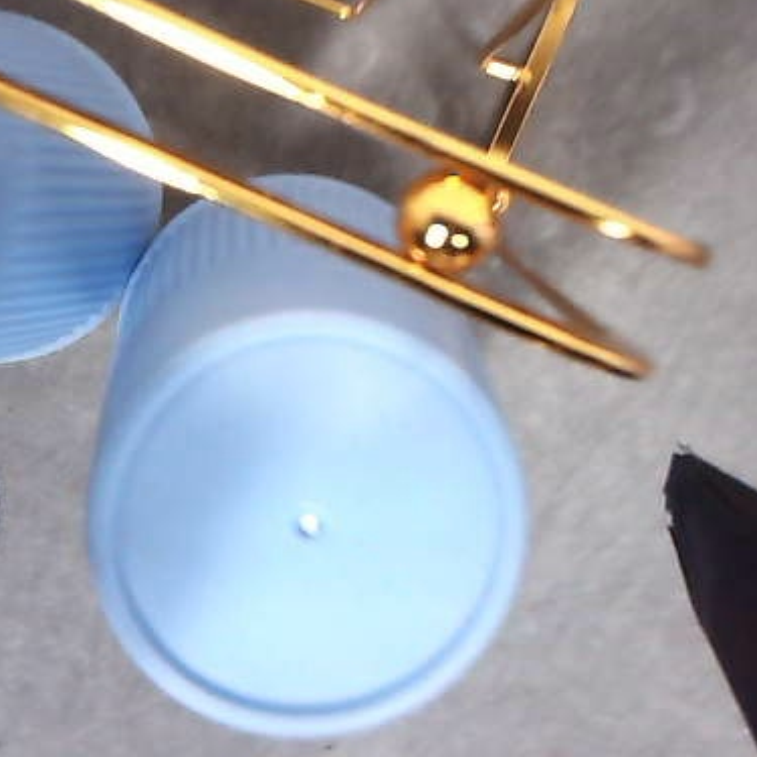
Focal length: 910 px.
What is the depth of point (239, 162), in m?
0.25
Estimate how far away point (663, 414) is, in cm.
25.6
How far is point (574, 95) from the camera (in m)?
0.24
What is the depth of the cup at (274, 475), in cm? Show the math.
Physical span ≈ 5.4 cm
Opposite edges: (100, 445), (525, 519)
Apparent span = √((525 − 100)² + (519 − 445)²) = 431 px
Distance from the camera = focal length × physical span ÷ apparent span = 910 × 5.4 ÷ 431 = 11.4 cm
